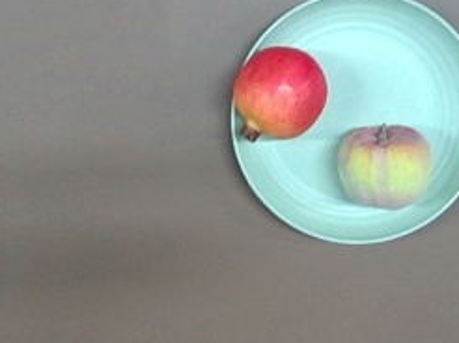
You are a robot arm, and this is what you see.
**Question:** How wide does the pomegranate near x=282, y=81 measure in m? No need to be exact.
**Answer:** 0.08 m.

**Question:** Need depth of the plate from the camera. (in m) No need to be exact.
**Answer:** 0.65 m.

